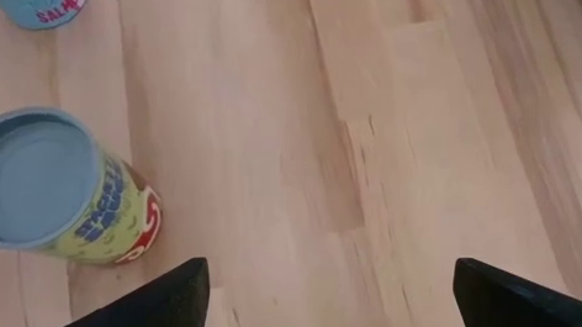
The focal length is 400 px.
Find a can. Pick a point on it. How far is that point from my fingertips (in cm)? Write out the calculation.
Where the fingertips would meet: pixel (340, 271), depth ≈ 10.9 cm
Can: pixel (49, 196), depth ≈ 17.3 cm
Ahead = object depth − fingertip depth = 17.3 − 10.9 = 6.4 cm
Right of the fingertips ≈ -12.1 cm
Down from the fingertips ≈ -2.2 cm
Total distance = √(ahead² + right² + down²) = √(6.4² + (-12.1)² + (-2.2)²) = 13.9 cm
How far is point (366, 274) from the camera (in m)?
0.242
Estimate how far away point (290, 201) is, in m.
0.253
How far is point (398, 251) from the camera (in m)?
0.245
